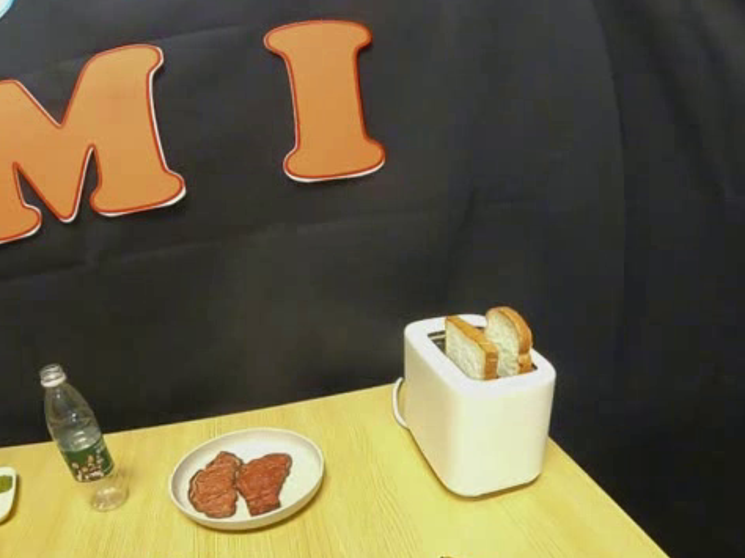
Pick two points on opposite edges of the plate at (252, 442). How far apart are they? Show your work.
True span ~ 19.8 cm
Opposite edges: (172, 496), (323, 463)
Apparent span = sqrt((323 - 172)**2 + (496 - 463)**2) = 155 px
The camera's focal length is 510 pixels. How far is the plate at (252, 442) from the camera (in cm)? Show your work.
Depth = focal length * true span / apparent span = 510 * 19.8 / 155 = 65.1 cm
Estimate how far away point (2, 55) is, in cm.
58.4
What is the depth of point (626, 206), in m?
0.774
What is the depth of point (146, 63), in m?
0.633
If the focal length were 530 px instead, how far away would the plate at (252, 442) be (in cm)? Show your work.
Depth = focal length * true span / apparent span = 530 * 19.8 / 155 = 67.7 cm
